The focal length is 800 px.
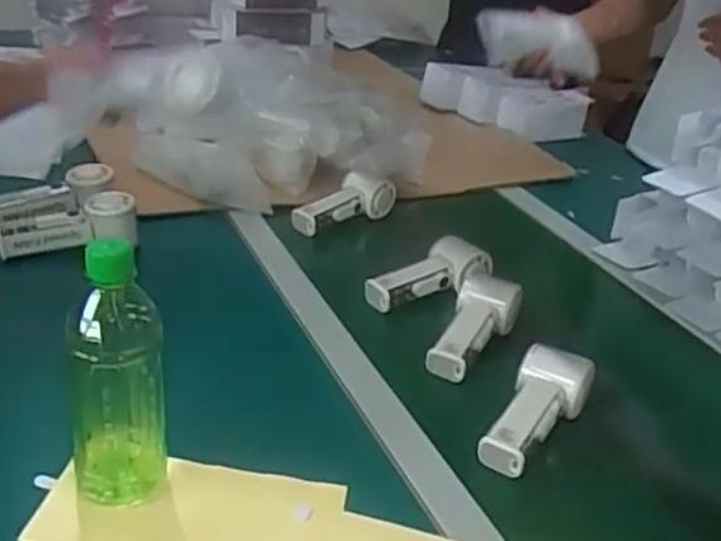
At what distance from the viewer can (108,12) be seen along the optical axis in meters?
1.521

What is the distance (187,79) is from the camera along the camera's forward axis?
81.5 cm

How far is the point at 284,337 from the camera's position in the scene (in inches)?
32.60

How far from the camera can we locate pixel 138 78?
0.803 m

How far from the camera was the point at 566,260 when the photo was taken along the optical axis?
1358 mm

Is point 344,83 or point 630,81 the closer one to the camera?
point 344,83

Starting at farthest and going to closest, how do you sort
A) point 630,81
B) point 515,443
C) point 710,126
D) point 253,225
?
point 630,81 > point 253,225 > point 710,126 > point 515,443

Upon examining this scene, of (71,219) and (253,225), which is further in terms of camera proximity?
(253,225)

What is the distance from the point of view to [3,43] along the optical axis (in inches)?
63.46

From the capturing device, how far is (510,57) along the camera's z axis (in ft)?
4.097

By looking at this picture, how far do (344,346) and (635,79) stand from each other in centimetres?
190.5

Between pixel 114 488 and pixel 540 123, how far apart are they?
112.7 centimetres

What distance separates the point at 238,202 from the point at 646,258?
1.812ft

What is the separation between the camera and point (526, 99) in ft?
4.862

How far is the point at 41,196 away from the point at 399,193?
49.0cm

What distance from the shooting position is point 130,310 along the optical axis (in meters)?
0.570

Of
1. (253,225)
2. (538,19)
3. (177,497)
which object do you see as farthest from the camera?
(538,19)

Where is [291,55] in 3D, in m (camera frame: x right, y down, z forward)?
(-0.119, -0.370, 1.365)

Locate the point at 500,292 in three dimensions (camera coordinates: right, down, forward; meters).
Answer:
(0.149, 0.024, 0.848)

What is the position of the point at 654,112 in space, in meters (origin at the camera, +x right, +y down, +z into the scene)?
(0.517, -0.278, 1.404)

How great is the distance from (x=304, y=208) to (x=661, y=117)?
71.6 cm

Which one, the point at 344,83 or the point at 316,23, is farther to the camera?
the point at 316,23

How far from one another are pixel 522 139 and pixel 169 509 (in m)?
1.078
